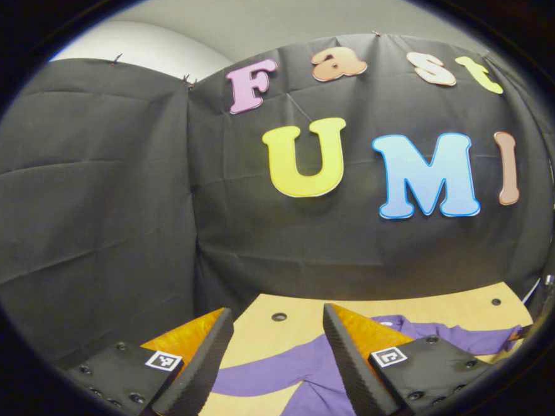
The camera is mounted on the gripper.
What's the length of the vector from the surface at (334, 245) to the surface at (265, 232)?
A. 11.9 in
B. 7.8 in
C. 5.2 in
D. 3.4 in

A

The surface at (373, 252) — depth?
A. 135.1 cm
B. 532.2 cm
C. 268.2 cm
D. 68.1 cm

D

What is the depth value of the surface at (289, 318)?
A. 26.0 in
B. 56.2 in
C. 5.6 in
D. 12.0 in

A

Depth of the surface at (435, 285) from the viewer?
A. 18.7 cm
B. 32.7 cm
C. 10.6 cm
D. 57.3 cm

D

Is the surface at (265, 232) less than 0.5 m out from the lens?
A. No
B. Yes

A

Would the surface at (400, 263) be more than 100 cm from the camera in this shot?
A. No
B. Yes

A

